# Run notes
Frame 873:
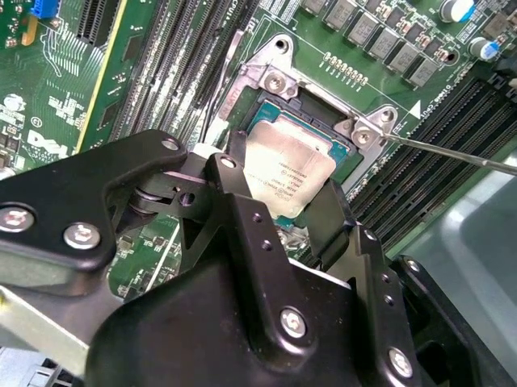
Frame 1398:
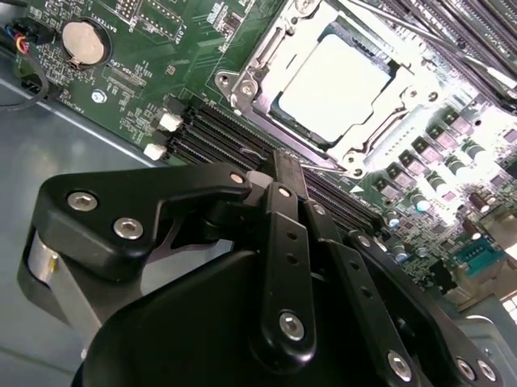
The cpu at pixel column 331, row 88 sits 6.3 in from the camera.
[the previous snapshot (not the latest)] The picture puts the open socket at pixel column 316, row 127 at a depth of 5.7 in.
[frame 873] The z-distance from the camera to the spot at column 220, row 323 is 2.5 in.
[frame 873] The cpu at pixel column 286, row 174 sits 6.1 in from the camera.
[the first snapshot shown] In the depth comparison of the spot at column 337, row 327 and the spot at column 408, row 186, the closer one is the spot at column 337, row 327.
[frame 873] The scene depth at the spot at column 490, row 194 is 6.2 in.
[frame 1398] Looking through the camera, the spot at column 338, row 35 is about 5.9 in away.
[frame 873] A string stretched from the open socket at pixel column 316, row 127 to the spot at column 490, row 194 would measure 3.7 in.
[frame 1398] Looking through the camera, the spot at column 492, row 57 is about 6.0 in away.
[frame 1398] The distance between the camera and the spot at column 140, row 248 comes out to 2.8 in.
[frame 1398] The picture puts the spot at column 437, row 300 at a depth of 9.1 in.
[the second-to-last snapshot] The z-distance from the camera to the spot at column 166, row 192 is 4.1 in.
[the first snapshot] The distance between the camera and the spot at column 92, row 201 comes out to 2.8 in.
